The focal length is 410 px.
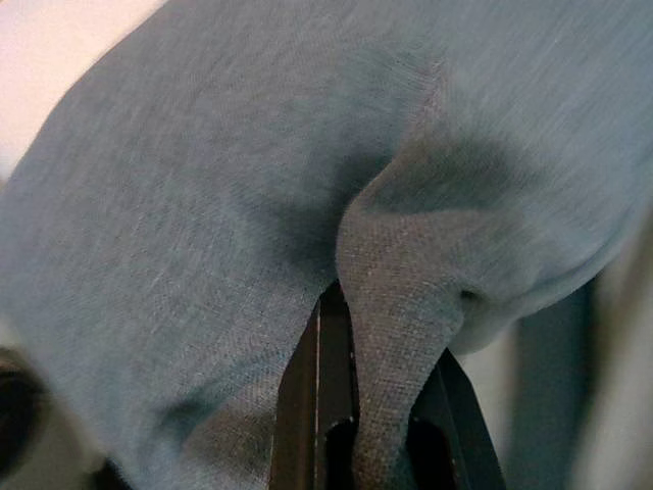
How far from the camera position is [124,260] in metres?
0.117

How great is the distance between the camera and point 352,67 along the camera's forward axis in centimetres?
10.6

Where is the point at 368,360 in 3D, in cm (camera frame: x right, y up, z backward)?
(0.7, -1.9, -6.6)

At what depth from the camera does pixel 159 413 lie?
10.8 centimetres

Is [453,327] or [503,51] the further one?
[503,51]

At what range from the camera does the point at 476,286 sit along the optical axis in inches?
3.11

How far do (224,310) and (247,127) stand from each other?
0.049m

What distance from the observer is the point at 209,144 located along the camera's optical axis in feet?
0.370

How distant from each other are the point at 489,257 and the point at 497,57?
5.7 centimetres

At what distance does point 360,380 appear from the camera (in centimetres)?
6.7

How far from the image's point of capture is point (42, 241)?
130 millimetres

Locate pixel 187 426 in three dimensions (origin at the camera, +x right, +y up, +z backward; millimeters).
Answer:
(-35, -47, -105)

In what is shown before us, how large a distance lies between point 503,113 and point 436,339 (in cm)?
6.6

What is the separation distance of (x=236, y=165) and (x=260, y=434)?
6.6 cm

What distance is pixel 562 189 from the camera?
0.343 ft

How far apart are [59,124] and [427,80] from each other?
0.359 ft

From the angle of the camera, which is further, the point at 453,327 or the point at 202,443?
the point at 202,443

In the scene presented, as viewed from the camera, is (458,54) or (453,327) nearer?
(453,327)

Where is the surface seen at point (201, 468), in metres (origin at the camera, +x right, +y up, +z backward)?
(-0.030, -0.055, -0.101)

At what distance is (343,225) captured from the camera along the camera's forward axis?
90 mm

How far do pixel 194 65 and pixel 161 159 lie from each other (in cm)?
2.8
